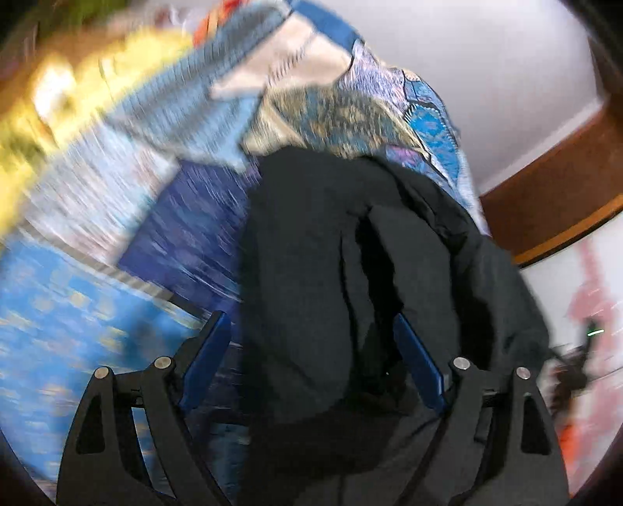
sensor-to-pixel x=434, y=71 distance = 98.8 centimeters
pixel x=178, y=140–pixel x=173, y=178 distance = 5.6 centimeters
pixel x=155, y=164 z-depth = 17.4 centimeters
camera-to-pixel x=159, y=340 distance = 12.4 centimeters
pixel x=155, y=164 to pixel x=310, y=354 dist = 20.3 centimeters
depth at pixel x=190, y=92 = 23.0 centimeters
